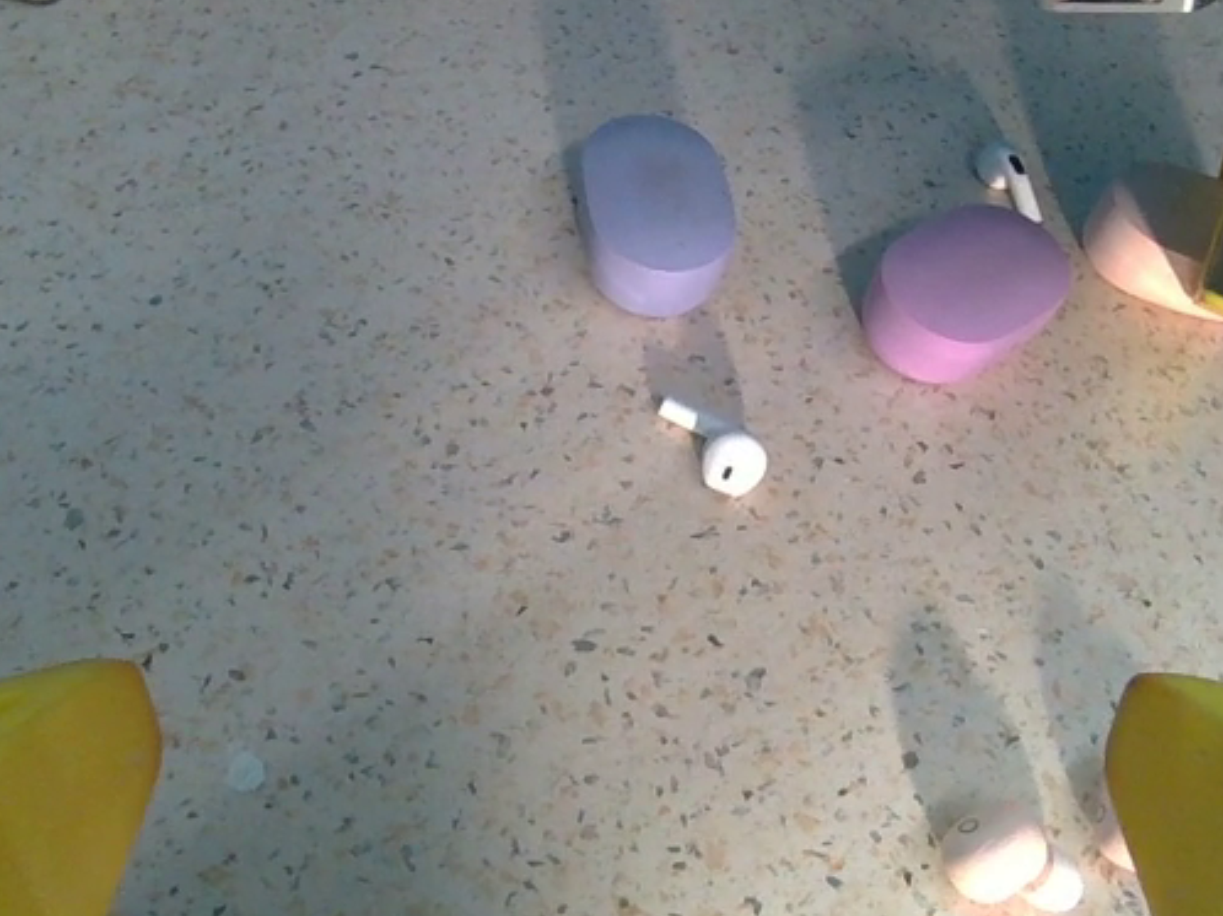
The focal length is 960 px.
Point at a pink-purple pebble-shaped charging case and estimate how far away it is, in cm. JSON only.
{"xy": [968, 286], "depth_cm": 24.8}
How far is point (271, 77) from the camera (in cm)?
30.2
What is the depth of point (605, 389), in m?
0.250
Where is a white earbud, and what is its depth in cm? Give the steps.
Position in the image: (1000, 170)
Opposite edges: (979, 150), (1036, 197)
Apparent span = √((1036 - 979)² + (197 - 150)²) = 74 px
Physical span ≈ 2.4 cm
Distance = focal length × physical span / apparent span = 960 × 2.4 / 74 = 31.1 cm
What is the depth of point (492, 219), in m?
0.278
